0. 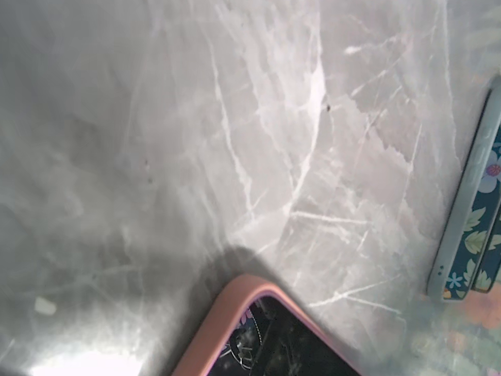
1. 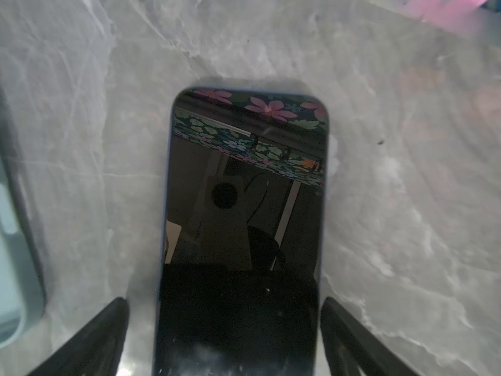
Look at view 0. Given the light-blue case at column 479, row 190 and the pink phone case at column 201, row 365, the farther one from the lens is the light-blue case.
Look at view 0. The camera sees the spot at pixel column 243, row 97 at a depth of 0.112 m.
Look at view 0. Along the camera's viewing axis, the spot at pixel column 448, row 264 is 0.270 m out.
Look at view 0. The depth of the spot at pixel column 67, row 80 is 0.073 m.
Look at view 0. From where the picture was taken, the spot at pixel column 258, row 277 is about 0.119 m away.
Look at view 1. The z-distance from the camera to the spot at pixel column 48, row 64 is 0.094 m.
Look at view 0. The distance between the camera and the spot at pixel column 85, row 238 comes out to 0.079 m.
